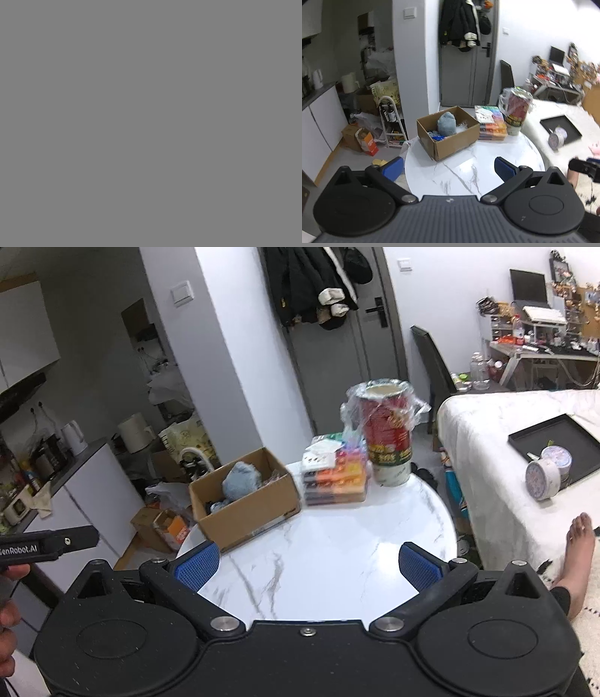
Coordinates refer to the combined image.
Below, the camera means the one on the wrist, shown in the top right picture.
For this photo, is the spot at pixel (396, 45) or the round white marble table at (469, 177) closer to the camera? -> Should be the round white marble table at (469, 177).
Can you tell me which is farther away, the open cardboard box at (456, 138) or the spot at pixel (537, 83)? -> I'd go with the spot at pixel (537, 83).
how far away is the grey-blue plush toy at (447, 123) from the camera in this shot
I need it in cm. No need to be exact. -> Approximately 55 cm.
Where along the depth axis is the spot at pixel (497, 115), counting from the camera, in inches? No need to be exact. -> Its depth is about 26 in.
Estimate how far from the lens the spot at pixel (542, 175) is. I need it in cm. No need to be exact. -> Roughly 8 cm from the viewpoint.
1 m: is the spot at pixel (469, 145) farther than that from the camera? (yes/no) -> no
